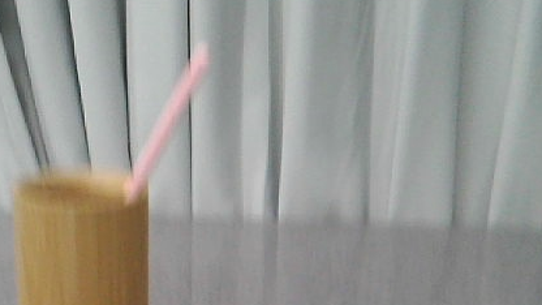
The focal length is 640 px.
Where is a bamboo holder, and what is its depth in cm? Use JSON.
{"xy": [82, 240], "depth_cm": 36.3}
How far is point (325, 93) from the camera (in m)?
0.745
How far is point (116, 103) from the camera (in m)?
0.783
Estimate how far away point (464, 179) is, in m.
0.771
